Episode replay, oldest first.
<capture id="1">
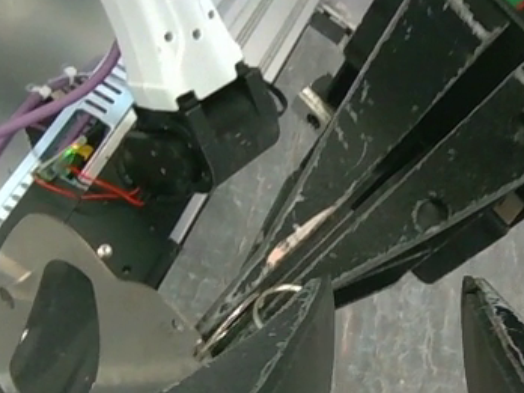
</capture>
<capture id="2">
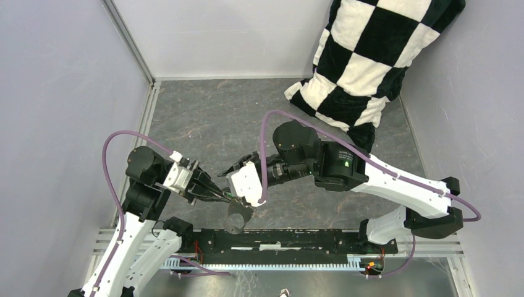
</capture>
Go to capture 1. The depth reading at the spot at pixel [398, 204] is 15.9 cm.
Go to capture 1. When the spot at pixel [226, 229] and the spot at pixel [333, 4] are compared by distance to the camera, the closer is the spot at pixel [226, 229].
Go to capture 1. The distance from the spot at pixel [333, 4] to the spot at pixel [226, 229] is 29.7 cm.
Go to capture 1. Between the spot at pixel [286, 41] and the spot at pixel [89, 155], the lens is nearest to the spot at pixel [89, 155].
